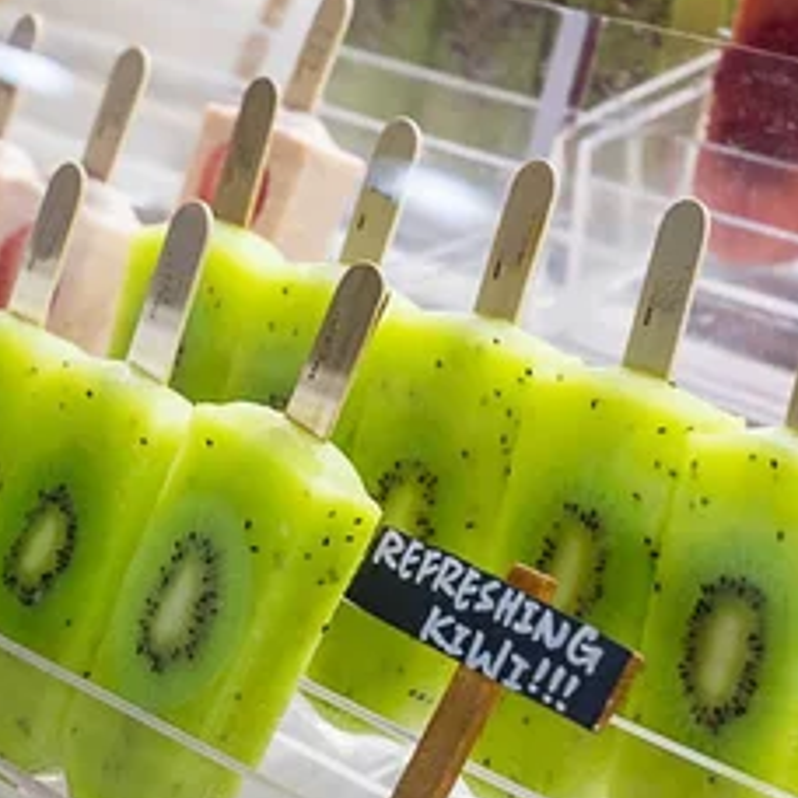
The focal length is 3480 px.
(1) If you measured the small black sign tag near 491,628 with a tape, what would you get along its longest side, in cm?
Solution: 6.8 centimetres
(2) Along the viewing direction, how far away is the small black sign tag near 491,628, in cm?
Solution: 83.1 centimetres
